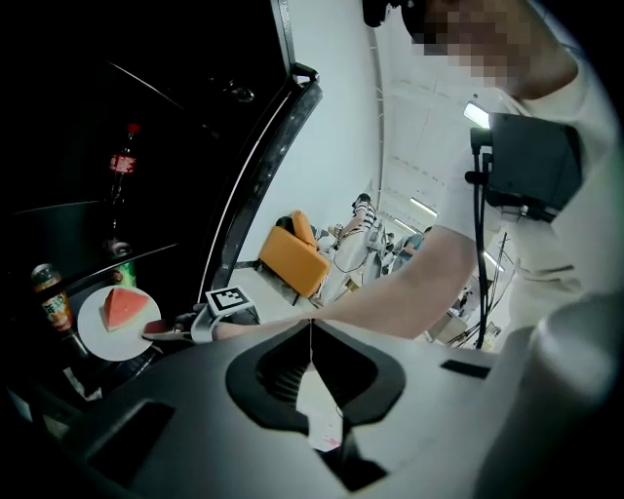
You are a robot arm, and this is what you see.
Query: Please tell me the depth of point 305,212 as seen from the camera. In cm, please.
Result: 169
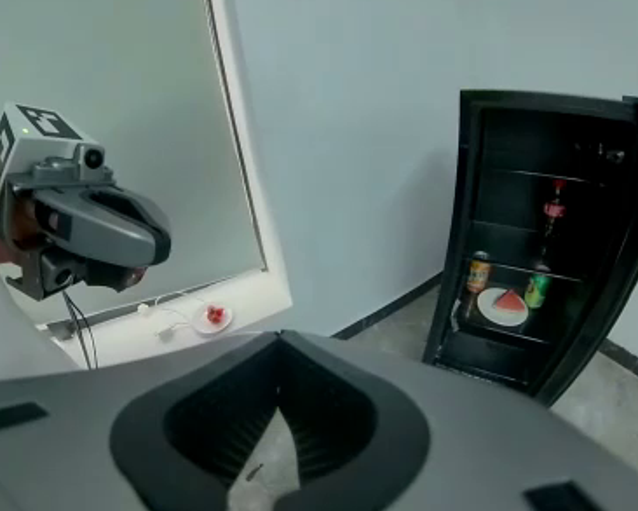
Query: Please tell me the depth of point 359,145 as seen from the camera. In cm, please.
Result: 81
